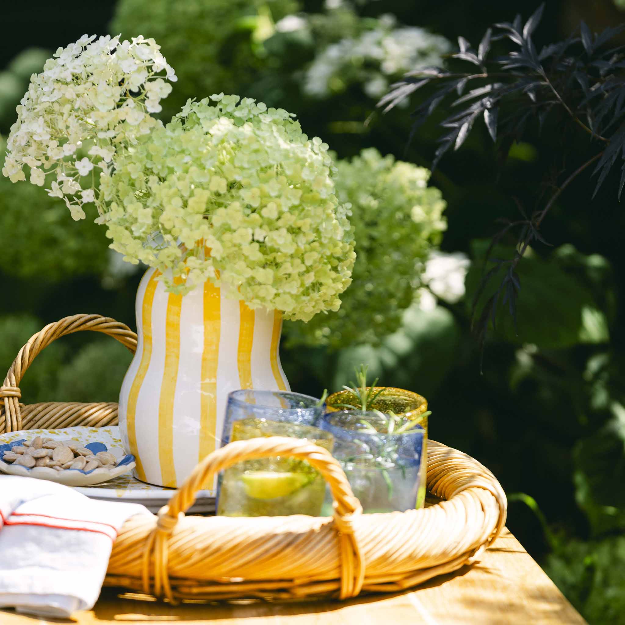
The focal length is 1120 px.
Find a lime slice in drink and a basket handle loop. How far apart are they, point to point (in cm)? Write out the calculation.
Lime slice in drink: pixel (272, 484), depth ~ 85.1 cm
Basket handle loop: pixel (249, 453), depth ~ 78.7 cm
Gap in the image plane ~ 3.4 cm
Depth gap = 85.1 - 78.7 = 6.4 cm
Straight-line distance = sqrt(gap in the image plane**2 + depth gap**2) = sqrt(3.4**2 + 6.4**2) = 7.2 cm
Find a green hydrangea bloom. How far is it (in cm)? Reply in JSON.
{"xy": [233, 206], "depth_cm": 91.0}
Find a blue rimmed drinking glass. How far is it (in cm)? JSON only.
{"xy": [273, 472], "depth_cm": 84.9}
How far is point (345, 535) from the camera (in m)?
0.816
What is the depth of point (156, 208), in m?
0.957
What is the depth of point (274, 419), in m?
0.887
